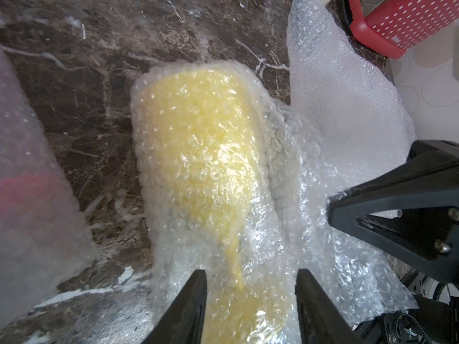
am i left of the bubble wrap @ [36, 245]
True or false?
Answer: false
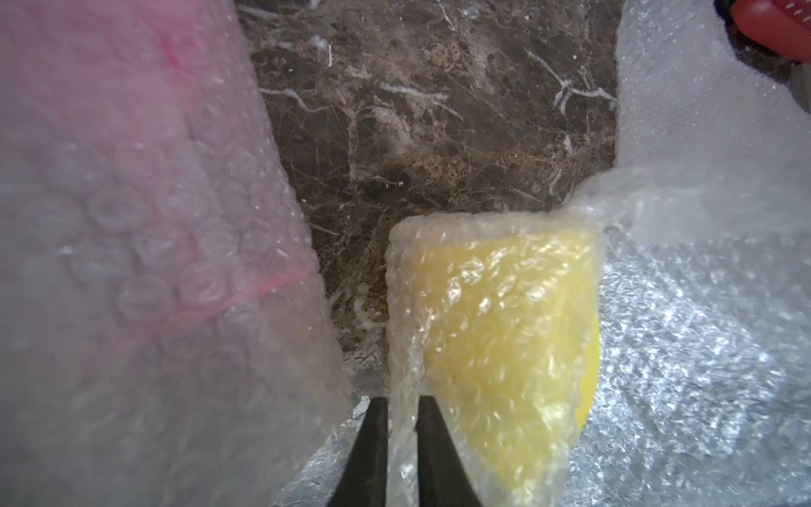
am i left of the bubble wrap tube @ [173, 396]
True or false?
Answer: false
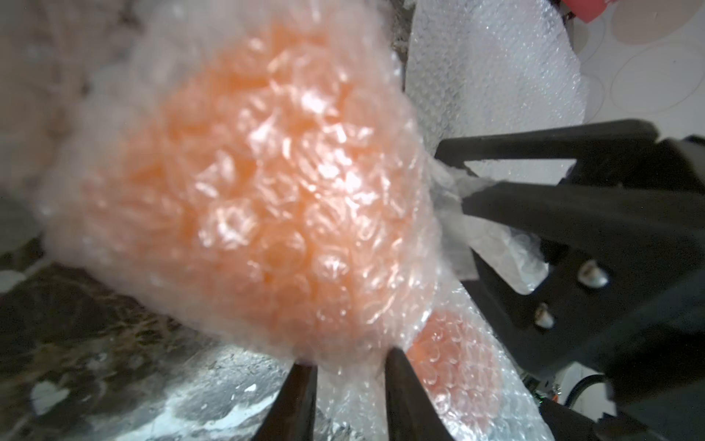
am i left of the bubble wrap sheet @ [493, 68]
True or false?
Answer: true
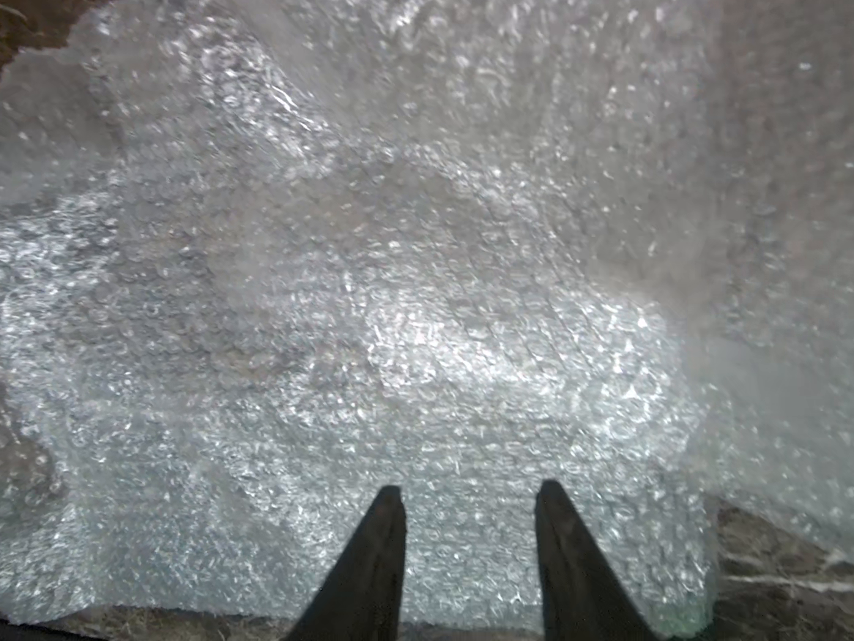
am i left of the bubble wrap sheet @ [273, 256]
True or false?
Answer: false
